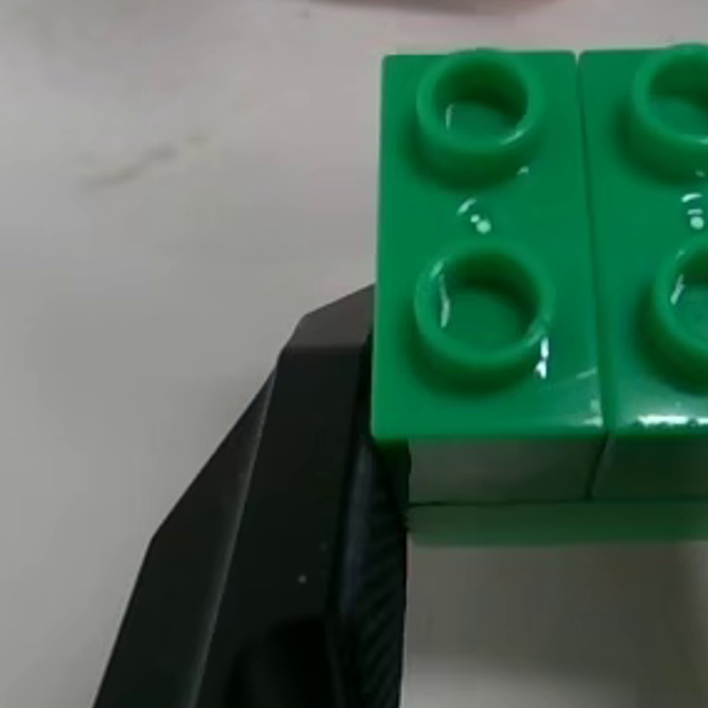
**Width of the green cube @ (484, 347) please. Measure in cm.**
Probably around 1.6 cm.

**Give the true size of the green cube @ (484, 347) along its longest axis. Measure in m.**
I'd say 0.037 m.

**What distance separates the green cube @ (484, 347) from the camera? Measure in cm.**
Its depth is about 7.3 cm.

